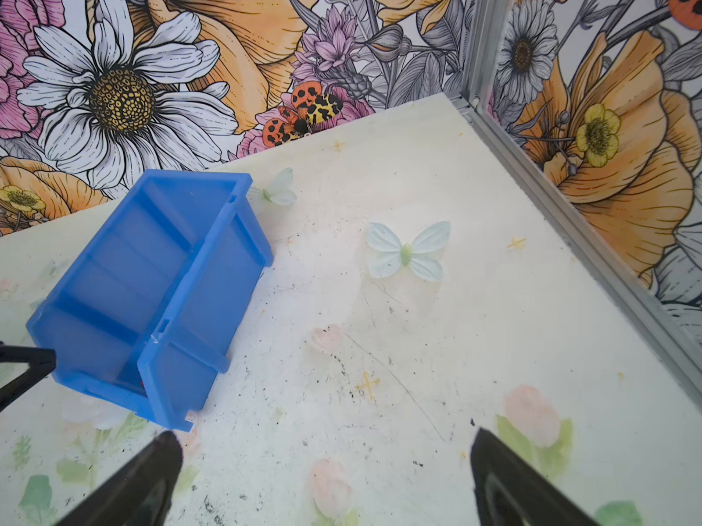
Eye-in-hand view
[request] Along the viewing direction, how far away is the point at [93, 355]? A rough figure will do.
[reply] Close to 29 centimetres.
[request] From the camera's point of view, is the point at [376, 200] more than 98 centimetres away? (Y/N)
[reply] N
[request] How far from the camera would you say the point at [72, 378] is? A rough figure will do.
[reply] The camera is 27 centimetres from the point at [72, 378].
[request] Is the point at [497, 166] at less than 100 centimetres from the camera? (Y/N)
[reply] Y
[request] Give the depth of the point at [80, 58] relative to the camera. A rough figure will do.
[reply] The point at [80, 58] sits about 38 centimetres away.
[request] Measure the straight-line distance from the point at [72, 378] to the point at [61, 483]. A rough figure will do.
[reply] My estimate is 11 centimetres.
